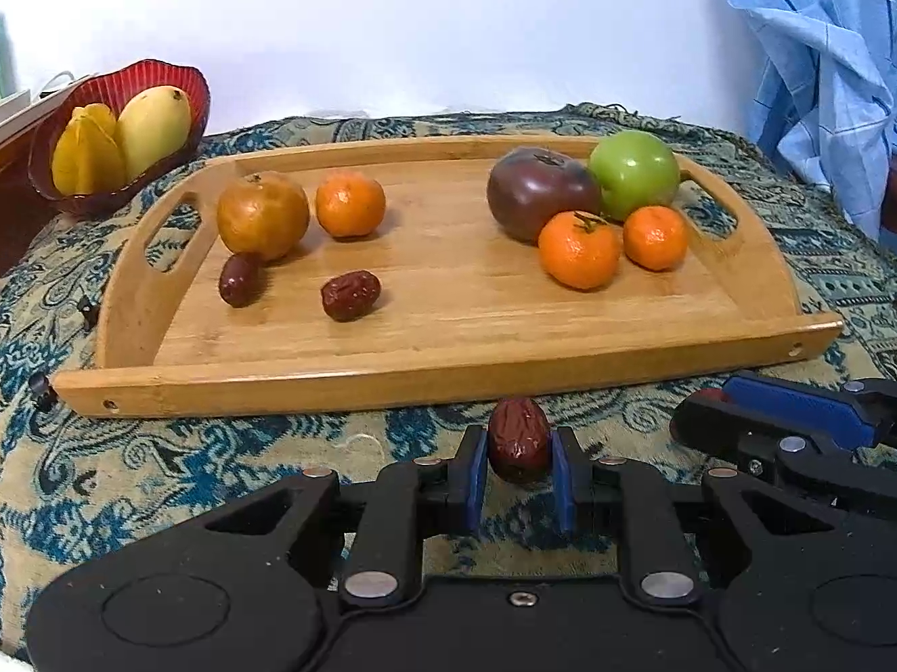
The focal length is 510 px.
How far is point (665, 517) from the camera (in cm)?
7.7
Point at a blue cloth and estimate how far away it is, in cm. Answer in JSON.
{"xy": [880, 4], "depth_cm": 50.0}
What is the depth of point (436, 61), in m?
0.601
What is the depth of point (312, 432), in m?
0.187
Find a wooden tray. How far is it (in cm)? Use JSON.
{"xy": [470, 319], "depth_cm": 23.4}
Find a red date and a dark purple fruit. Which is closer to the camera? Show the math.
Red date: at (518, 432), depth ≈ 14.9 cm
Dark purple fruit: at (533, 184), depth ≈ 26.2 cm
Depths: 14.9 < 26.2
Answer: red date
